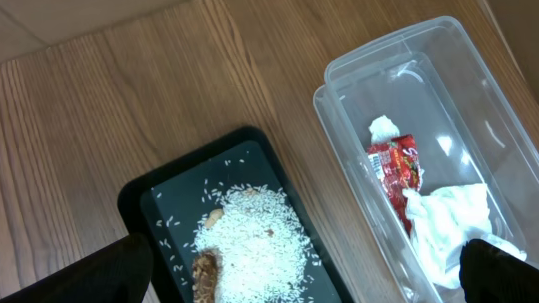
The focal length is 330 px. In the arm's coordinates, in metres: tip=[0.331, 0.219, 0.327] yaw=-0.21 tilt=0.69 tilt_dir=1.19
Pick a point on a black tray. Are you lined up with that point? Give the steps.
Black tray: at (174, 181)
Going straight down, the gripper lands at: (269, 220)
Error right in the image ≈ -0.121 m
Error up in the image ≈ 0.046 m
Image right, in the arm's axes = (cos(yaw), sin(yaw)) = (cos(-0.21), sin(-0.21)) = (0.978, -0.208)
Image up, in the arm's axes = (-sin(yaw), cos(yaw)) = (0.208, 0.978)
Move = error right × image right + error up × image up = -0.121 × (0.978, -0.208) + 0.046 × (0.208, 0.978) = (-0.109, 0.070) m
Goal = tip + move = (0.331, 0.219) + (-0.109, 0.070) = (0.222, 0.289) m
Length of the move = √((-0.109)² + 0.070²) = 0.130 m
Lined up (within 0.02 m)? 0.130 ≥ 0.02, so no
